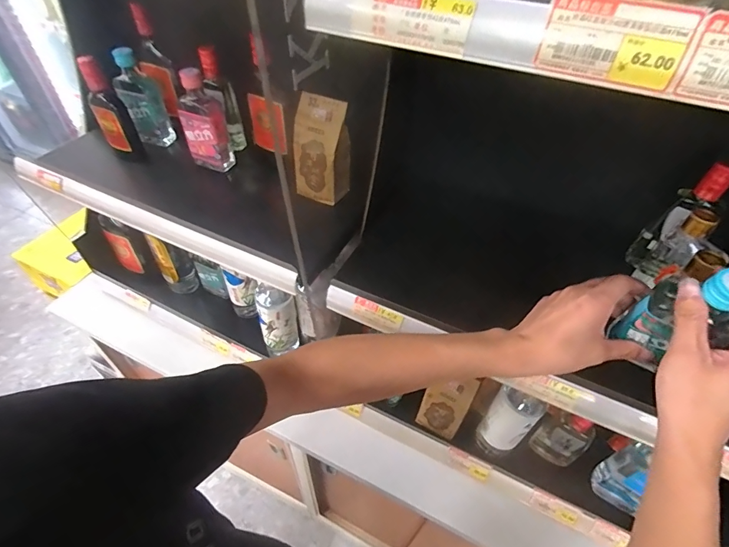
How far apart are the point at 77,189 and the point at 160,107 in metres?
0.192

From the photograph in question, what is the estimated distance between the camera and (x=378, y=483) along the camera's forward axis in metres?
0.687

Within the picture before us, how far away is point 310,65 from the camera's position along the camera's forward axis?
33.7cm

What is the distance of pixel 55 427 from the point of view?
0.226 m

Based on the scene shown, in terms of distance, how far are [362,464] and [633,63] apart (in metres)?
0.675

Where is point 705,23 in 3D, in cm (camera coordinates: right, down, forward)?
(16.8, -12.3, 19.5)

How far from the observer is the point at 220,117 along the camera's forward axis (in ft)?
1.928

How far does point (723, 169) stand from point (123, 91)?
0.821 metres

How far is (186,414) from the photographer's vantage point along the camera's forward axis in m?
0.286

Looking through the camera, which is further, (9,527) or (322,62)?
(322,62)

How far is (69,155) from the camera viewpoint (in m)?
0.699

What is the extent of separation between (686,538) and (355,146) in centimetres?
55.0

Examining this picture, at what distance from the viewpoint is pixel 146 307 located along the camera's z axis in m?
0.793

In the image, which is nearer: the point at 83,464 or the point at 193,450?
the point at 83,464

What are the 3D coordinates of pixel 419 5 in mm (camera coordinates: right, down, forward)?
(33, -162, 237)

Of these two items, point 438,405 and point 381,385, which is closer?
point 381,385

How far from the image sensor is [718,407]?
0.952 ft

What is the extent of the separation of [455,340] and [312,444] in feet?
1.381

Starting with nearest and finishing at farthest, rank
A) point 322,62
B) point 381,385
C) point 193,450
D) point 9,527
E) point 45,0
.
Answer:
1. point 9,527
2. point 193,450
3. point 322,62
4. point 381,385
5. point 45,0

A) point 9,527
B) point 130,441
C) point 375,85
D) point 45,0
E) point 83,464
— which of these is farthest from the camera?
point 45,0

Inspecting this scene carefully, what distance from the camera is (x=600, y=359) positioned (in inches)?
14.81

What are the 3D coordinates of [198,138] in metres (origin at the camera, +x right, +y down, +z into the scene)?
(-0.256, -0.209, 0.608)

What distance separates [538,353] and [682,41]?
0.840ft
